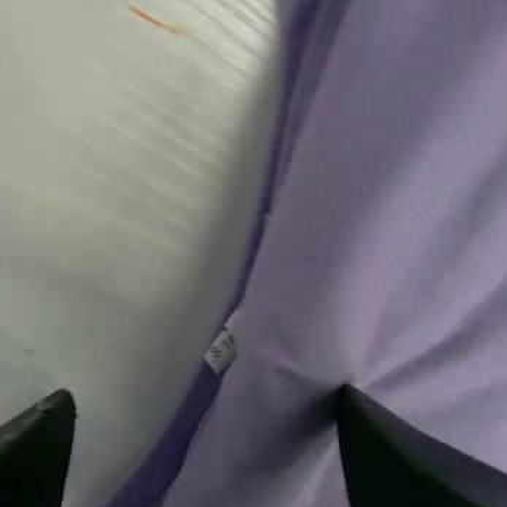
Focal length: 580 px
Input: What's the distance between the gripper's fingertips and the fabric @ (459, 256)? Tell me briefly.
Output: Estimated at 0.081 metres.
